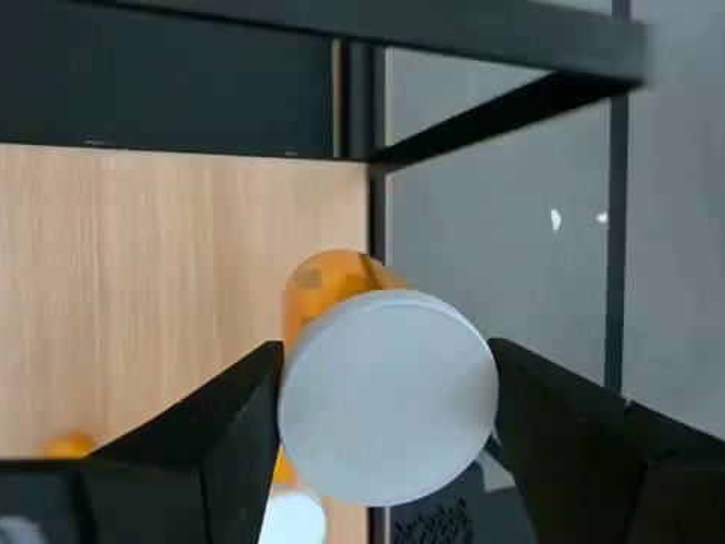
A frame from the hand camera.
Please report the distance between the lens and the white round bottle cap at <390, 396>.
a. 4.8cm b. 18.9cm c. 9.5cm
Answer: c. 9.5cm
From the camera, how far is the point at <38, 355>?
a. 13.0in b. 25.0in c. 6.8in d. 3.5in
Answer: c. 6.8in
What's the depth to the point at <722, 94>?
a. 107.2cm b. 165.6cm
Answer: b. 165.6cm
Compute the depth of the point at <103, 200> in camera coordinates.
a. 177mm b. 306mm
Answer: a. 177mm
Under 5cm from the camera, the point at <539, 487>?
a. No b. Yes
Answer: a. No
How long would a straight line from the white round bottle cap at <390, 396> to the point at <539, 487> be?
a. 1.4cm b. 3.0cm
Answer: b. 3.0cm
